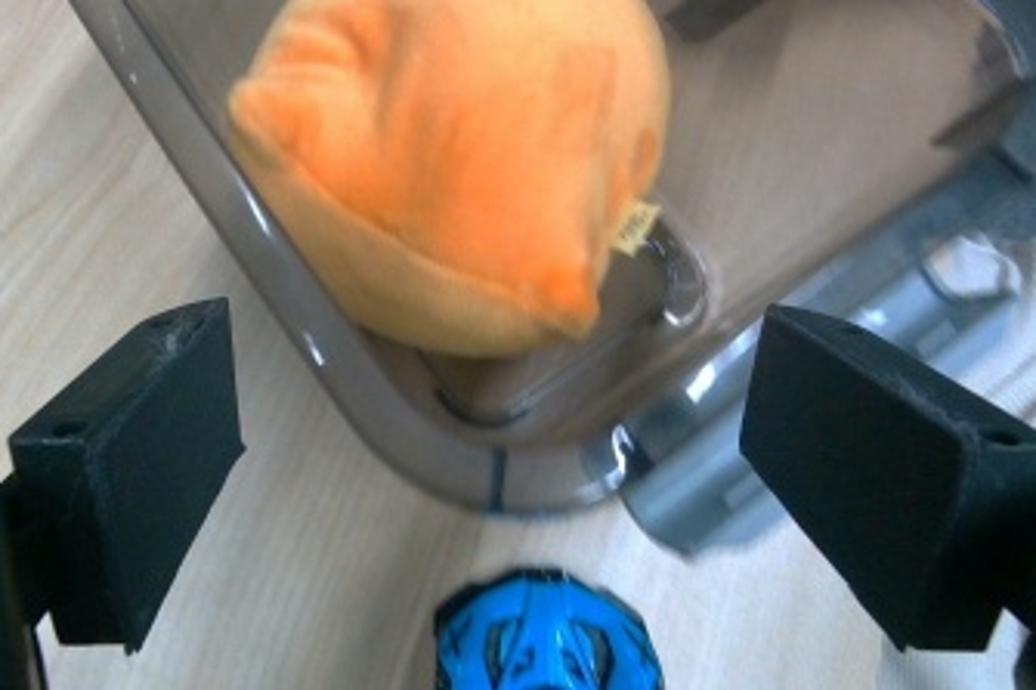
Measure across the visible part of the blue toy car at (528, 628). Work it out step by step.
Real span ~ 6.1 cm
Edge pixels: (437, 628), (644, 628)
Span in pixels = 644 - 437 = 207 px
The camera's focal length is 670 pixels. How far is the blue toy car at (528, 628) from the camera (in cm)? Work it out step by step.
Depth = focal length * real span / span in pixels = 670 * 6.1 / 207 = 19.7 cm
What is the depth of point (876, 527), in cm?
7.3
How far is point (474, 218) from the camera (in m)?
0.172
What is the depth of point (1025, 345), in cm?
23.8
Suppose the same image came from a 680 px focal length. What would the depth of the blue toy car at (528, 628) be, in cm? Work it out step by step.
Depth = focal length * real span / span in pixels = 680 * 6.1 / 207 = 20.0 cm
